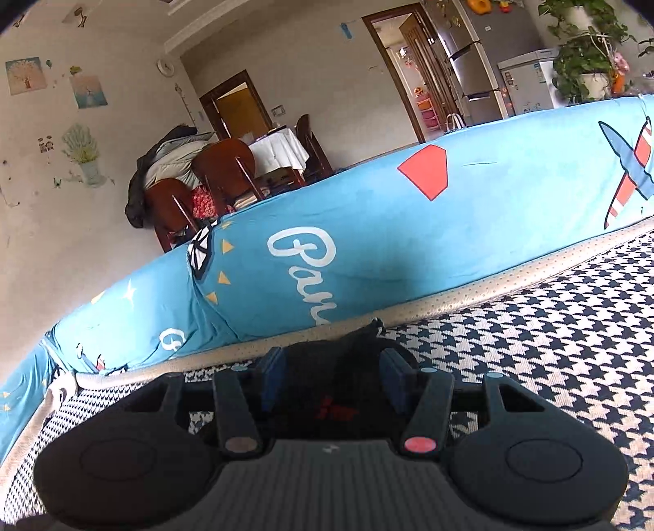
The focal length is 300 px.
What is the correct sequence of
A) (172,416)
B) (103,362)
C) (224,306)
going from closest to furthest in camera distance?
(172,416) < (224,306) < (103,362)

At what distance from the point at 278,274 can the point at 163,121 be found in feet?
8.35

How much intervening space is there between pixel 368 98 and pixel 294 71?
41.76 inches

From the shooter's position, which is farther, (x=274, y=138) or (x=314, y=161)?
(x=314, y=161)

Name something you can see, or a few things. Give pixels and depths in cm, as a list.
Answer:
- bright turquoise printed backrest cover [368,228]: 34.8 cm
- beige dotted piping [491,286]: 30.7 cm
- silver fridge [470,53]: 149.4 cm
- white-clothed table [278,151]: 175.7 cm

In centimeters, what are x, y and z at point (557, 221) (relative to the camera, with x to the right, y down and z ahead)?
(27.3, -7.5, 28.5)

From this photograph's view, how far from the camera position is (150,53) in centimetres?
190.4

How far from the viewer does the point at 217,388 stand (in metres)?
0.08

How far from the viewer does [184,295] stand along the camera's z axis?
439 millimetres

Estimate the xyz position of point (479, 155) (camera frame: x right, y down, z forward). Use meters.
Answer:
(0.172, -0.147, 0.298)

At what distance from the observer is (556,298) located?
250mm

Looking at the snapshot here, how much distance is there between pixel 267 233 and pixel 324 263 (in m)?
0.08

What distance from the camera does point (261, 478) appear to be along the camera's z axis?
47mm

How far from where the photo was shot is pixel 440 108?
3676mm

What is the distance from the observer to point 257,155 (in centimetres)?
173.5

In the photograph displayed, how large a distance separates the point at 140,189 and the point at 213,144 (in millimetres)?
501

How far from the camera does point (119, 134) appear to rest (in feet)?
5.10

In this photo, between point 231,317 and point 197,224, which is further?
point 197,224
